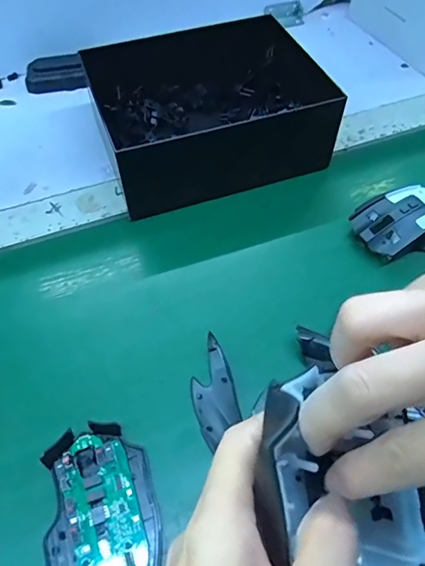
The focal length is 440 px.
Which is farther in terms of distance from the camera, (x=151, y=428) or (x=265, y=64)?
(x=265, y=64)

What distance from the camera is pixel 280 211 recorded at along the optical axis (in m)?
0.47

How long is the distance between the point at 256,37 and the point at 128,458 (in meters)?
0.48

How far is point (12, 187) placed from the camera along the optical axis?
0.48m

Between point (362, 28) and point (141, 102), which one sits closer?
point (141, 102)

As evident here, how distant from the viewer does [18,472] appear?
31.8cm

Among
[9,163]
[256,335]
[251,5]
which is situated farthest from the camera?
[251,5]

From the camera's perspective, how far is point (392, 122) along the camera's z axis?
1.743ft

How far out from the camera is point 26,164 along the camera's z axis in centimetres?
50.1

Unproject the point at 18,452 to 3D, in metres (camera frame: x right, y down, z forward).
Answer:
(-0.144, 0.126, 0.326)

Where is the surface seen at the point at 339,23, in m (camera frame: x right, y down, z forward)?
(0.189, -0.387, 0.655)

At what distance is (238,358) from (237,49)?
38.3cm

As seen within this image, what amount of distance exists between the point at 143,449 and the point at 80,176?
30.3cm

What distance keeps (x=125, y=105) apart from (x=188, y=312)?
0.29m

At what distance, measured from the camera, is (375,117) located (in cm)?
53.4

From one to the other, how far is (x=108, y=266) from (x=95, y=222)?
58 millimetres

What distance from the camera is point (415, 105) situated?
1.803 feet

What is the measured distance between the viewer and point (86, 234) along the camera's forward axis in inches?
17.21

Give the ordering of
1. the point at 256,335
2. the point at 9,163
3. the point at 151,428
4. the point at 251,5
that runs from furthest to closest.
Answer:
the point at 251,5 → the point at 9,163 → the point at 256,335 → the point at 151,428

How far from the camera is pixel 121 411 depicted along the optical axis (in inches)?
13.40

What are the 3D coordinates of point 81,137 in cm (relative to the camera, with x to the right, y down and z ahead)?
(-15.5, -17.3, 51.9)

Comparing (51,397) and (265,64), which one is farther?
(265,64)

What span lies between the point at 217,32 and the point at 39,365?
1.377 feet
